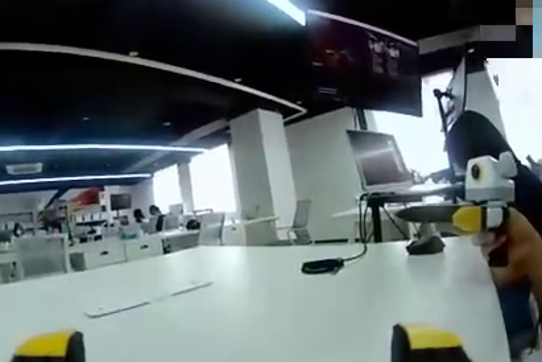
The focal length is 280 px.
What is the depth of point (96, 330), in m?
0.371
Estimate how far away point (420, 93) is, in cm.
93.4
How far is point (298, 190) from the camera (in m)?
5.458
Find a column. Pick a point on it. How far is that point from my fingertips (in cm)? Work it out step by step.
Where the fingertips would meet: pixel (227, 310), depth: about 12.4 cm
Column: pixel (259, 142), depth: about 456.6 cm
Ahead = object depth - fingertip depth = 456.6 - 12.4 = 444.2 cm
Right of the fingertips: about 44.9 cm
Down from the fingertips: about -107.7 cm
Straight-line distance = sqrt(ahead^2 + right^2 + down^2) = sqrt(444.2^2 + 44.9^2 + (-107.7)^2) = 459.3 cm
